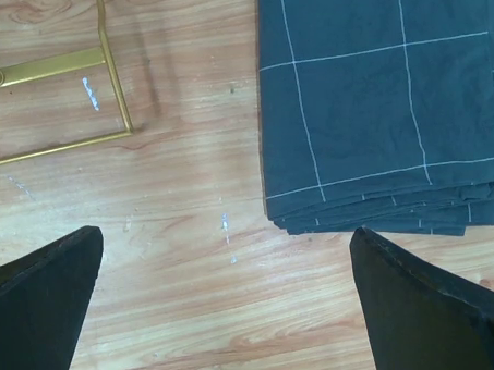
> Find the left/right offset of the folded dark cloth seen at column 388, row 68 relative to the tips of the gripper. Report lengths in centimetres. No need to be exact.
12 to the right
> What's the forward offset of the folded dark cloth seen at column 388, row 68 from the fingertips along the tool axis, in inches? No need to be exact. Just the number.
8
